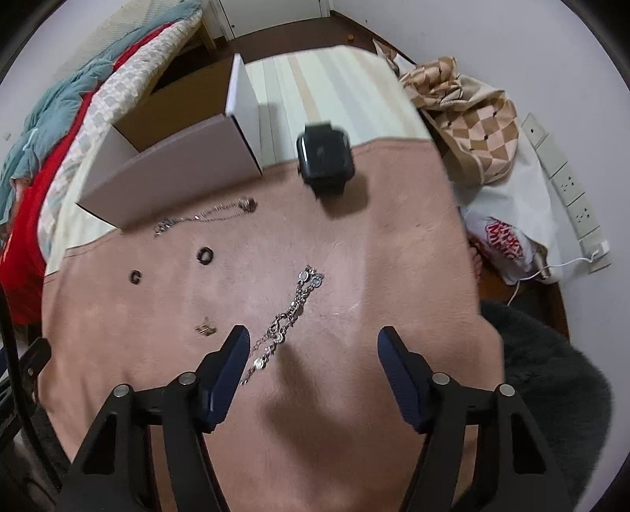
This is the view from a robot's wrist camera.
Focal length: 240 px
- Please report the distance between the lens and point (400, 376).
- About 82 mm
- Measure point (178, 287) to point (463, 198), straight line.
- About 662 mm
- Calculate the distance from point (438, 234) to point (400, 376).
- About 119 mm
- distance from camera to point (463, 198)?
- About 544 mm
